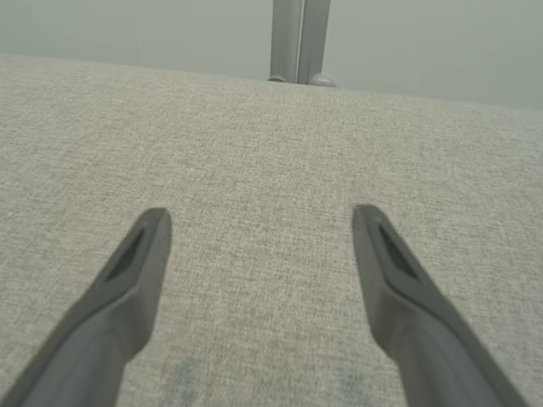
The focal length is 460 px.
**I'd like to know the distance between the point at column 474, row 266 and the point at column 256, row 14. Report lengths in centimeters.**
~49.6 cm

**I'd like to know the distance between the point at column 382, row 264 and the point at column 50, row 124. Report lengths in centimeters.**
~21.1 cm

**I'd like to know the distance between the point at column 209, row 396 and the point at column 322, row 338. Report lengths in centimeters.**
~3.9 cm

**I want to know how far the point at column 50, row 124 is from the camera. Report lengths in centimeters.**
~23.8 cm

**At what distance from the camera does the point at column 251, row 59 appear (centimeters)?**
~62.0 cm

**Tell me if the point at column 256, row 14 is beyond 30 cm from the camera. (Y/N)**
Y

